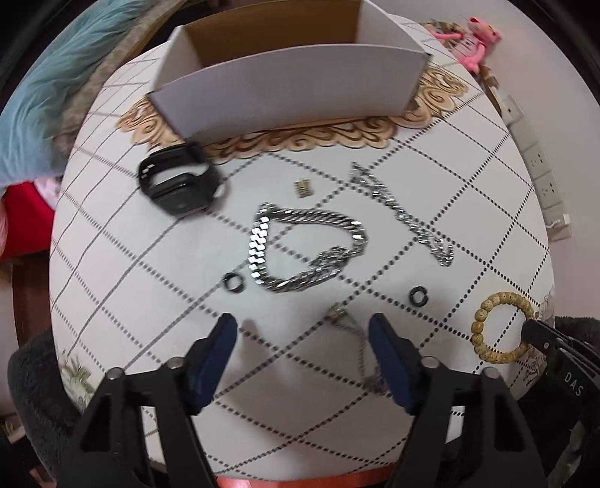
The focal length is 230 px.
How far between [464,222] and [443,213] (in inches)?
0.80

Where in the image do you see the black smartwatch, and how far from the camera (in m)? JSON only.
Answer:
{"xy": [176, 184], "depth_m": 0.119}

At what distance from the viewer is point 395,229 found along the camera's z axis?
0.14 meters

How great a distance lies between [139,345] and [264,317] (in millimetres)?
106

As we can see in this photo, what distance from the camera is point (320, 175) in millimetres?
150

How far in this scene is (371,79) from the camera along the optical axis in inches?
4.52

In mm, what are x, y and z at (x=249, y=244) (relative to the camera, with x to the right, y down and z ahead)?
(-33, -7, 144)

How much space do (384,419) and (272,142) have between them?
0.21 m

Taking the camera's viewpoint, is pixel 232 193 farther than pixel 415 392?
Yes

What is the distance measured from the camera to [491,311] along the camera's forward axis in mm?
130

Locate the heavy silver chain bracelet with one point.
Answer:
(300, 247)

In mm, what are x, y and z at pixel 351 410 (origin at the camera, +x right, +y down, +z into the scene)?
(32, 102, 124)

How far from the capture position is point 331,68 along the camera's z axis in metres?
0.10

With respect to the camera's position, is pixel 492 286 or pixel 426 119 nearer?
pixel 492 286

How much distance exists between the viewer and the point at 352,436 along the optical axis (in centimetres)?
12.0

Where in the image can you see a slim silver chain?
[405, 214]

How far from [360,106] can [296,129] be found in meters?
0.05

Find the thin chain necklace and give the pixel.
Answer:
(360,354)

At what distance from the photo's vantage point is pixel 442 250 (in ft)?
0.46

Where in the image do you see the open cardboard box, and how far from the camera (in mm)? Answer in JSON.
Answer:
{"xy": [284, 86], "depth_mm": 116}

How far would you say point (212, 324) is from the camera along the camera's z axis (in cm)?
13.6

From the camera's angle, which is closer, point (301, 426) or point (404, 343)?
point (404, 343)
